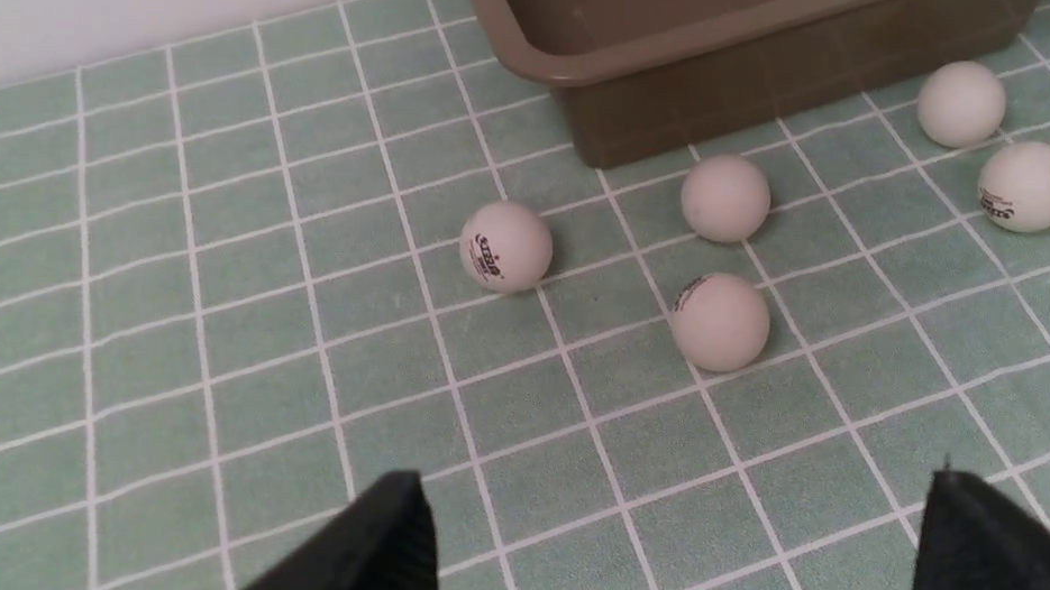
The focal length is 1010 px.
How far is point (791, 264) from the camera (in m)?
0.45
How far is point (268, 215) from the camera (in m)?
0.48
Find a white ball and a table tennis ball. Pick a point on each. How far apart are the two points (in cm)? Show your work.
White ball: at (1025, 178), depth ≈ 43.3 cm
Table tennis ball: at (721, 311), depth ≈ 39.5 cm
Difference across the image ≈ 14.3 cm
Depth difference = 43.3 - 39.5 = 3.8 cm
Straight-line distance = √(difference across the image² + depth difference²) = √(14.3² + 3.8²) = 14.8 cm
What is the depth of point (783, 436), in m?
0.40
